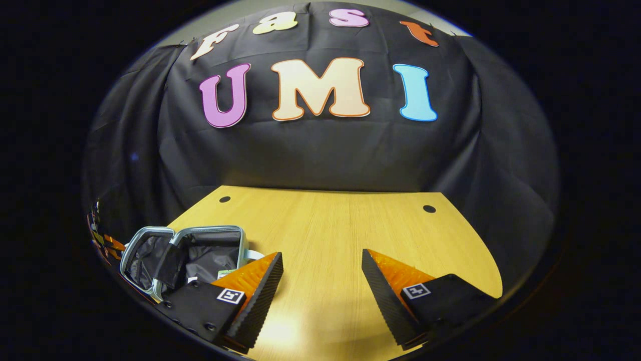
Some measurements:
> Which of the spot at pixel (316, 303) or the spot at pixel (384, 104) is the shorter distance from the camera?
That would be the spot at pixel (316, 303).
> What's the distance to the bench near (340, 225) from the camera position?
I'd say 0.49 m.
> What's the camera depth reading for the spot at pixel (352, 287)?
The depth is 0.28 m.
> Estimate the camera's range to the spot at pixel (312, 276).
The spot at pixel (312, 276) sits about 0.32 m away.
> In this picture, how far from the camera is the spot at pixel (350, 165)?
It's roughly 0.65 m from the lens.
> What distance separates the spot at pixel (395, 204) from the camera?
Estimated at 0.59 m.
